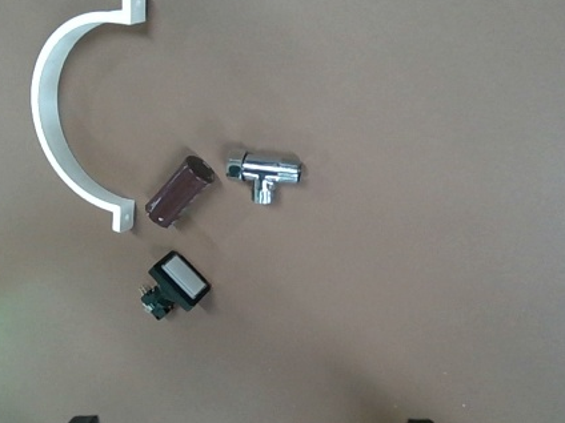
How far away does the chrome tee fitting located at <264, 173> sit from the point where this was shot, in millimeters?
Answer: approx. 410 millimeters
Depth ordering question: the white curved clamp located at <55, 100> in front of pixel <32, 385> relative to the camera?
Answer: yes
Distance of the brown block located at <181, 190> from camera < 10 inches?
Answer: no
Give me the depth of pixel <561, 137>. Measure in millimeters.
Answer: approx. 366 millimeters
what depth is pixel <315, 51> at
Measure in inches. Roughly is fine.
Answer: approx. 16 inches
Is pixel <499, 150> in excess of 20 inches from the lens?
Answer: no
